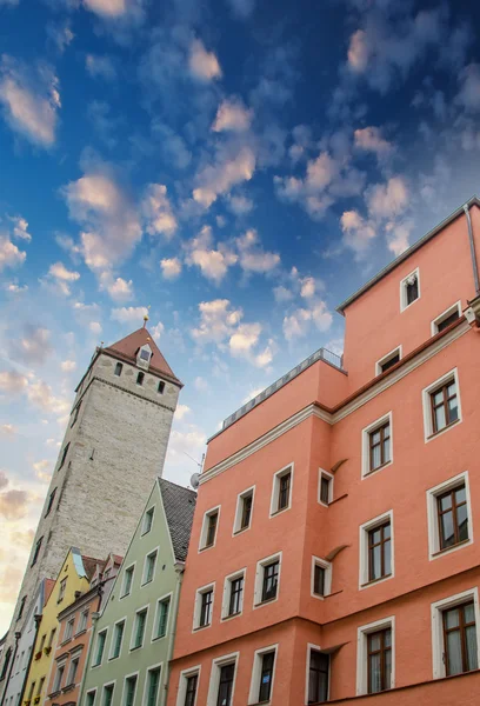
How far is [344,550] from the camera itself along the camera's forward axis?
26328mm

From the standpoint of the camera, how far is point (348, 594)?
2483 cm

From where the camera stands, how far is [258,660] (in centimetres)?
2597

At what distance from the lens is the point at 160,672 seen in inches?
1245

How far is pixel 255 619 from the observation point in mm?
27125

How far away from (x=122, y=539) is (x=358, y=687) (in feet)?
167

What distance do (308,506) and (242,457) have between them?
6671 millimetres

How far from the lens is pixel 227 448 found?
117 ft

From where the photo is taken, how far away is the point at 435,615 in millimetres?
20797

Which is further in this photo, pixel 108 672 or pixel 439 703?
pixel 108 672

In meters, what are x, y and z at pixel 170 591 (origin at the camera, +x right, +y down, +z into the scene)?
(-3.28, 11.16, 34.16)

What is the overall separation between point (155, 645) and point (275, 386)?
512 inches

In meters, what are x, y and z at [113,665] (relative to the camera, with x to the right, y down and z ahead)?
(-6.33, 15.62, 36.47)

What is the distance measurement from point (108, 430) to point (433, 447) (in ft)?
190

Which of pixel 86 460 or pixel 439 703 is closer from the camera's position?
pixel 439 703

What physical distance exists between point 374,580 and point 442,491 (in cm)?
381

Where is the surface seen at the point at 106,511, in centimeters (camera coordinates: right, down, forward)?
(-1308, 1550, 7144)

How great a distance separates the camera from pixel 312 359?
3291cm

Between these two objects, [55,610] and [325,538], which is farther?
[55,610]

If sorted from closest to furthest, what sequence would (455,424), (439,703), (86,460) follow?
(439,703) < (455,424) < (86,460)

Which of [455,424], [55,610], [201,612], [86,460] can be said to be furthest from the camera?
[86,460]

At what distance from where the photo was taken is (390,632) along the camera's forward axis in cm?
2247

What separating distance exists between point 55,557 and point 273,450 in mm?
41534
